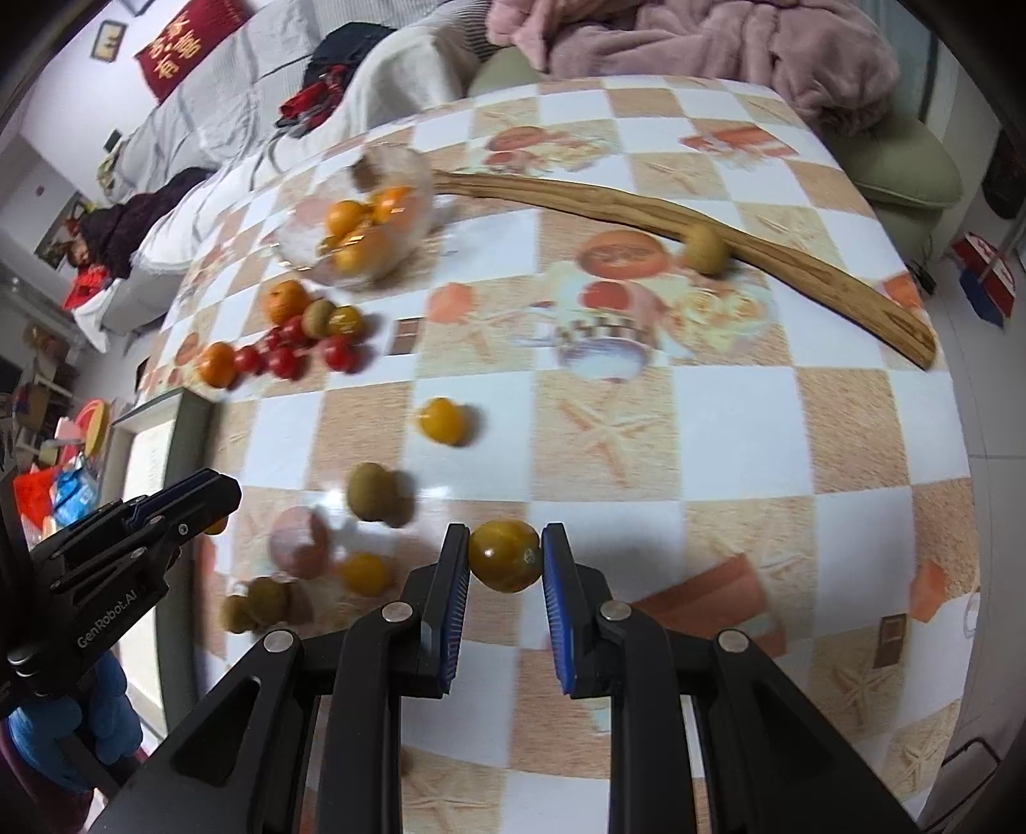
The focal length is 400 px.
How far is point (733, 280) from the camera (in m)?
0.18
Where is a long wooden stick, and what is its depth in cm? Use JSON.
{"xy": [799, 271], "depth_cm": 15.5}
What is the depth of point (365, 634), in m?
0.07
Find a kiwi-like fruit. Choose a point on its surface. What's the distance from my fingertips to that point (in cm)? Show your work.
Where the fingertips would meet: pixel (507, 546), depth ≈ 12.9 cm
Kiwi-like fruit: pixel (372, 499), depth ≈ 17.4 cm
Ahead = object depth − fingertip depth = 17.4 − 12.9 = 4.5 cm
Right of the fingertips ≈ -6.2 cm
Down from the fingertips ≈ -0.8 cm
Straight-line distance = √(ahead² + right² + down²) = √(4.5² + (-6.2)² + (-0.8)²) = 7.7 cm
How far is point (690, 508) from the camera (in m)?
0.15
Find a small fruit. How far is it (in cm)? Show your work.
Pixel: (443, 421)
Opposite edges: (420, 409), (465, 432)
Apparent span = √((465 − 420)² + (432 − 409)²) = 51 px
Actual span ≈ 2.4 cm
Distance = focal length × actual span / apparent span = 400 × 2.4 / 51 = 18.8 cm
